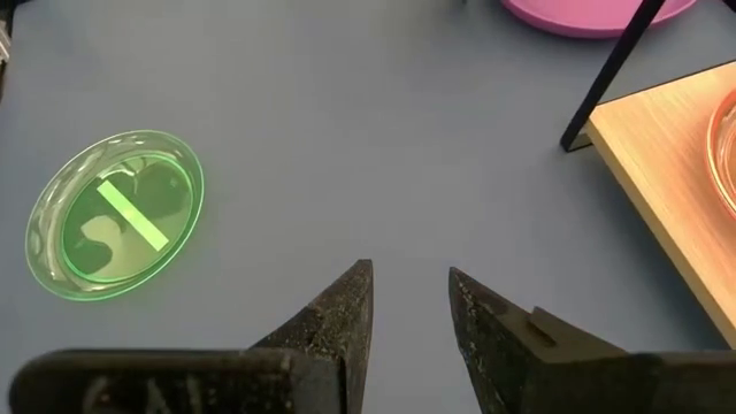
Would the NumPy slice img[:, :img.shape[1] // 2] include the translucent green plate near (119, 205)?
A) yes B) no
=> A)
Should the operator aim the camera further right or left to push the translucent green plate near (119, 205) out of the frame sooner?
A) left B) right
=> B)
